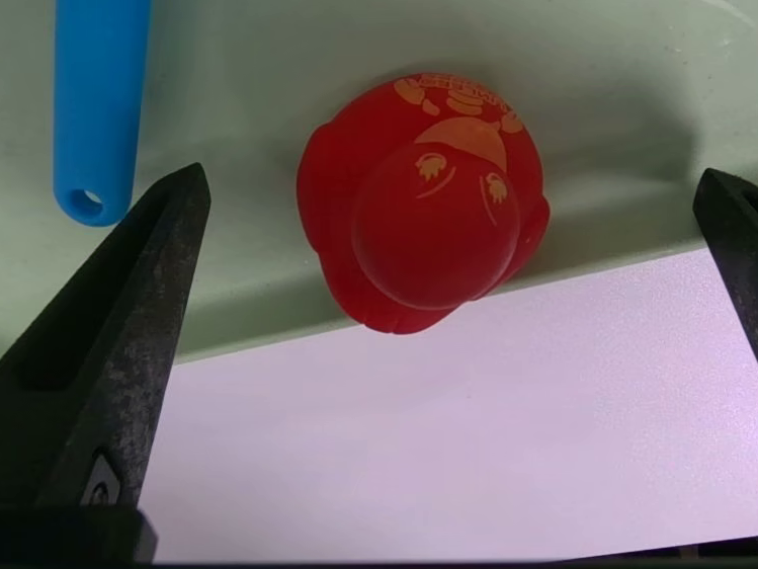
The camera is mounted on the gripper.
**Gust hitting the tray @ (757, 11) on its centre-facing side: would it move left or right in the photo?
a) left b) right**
b

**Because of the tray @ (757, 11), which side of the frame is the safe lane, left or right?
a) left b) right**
a

